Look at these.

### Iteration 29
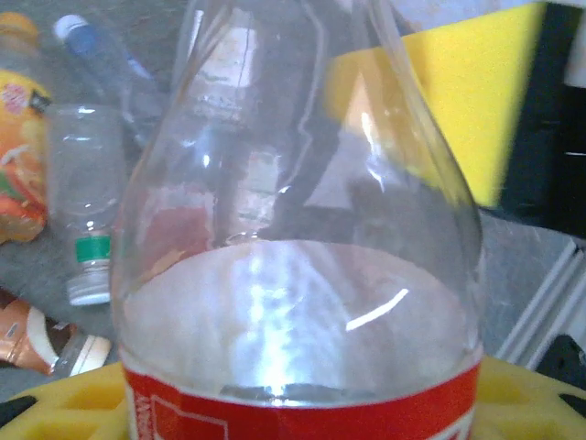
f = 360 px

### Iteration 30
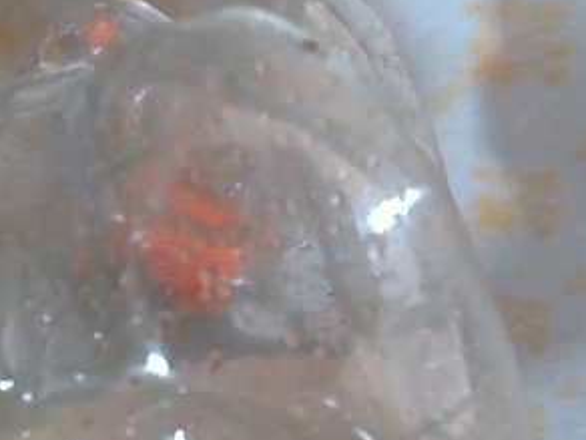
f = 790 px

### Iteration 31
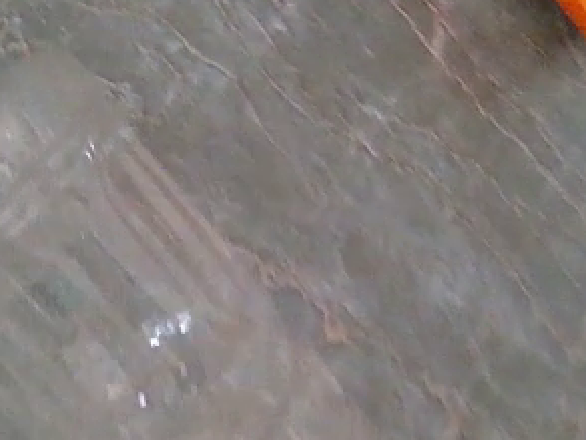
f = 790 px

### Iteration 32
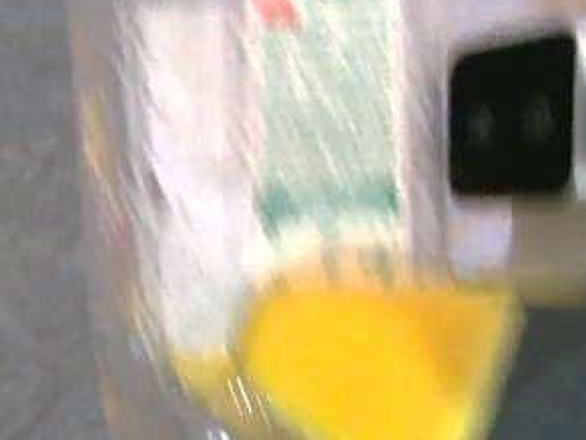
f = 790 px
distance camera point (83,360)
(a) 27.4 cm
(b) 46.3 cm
(b) 46.3 cm
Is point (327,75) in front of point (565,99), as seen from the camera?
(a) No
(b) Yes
(b) Yes
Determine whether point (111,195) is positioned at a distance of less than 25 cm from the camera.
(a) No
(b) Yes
(b) Yes
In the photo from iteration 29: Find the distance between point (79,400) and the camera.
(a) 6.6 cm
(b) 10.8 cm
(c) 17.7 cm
(a) 6.6 cm
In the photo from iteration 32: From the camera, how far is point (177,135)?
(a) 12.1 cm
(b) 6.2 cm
(a) 12.1 cm
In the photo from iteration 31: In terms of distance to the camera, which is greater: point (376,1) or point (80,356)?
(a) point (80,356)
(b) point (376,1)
(b) point (376,1)
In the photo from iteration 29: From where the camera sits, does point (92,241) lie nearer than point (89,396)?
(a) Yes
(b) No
(b) No
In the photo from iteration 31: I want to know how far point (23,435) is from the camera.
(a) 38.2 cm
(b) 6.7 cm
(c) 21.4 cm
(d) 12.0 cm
(d) 12.0 cm
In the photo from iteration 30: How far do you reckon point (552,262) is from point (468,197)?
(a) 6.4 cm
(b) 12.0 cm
(a) 6.4 cm
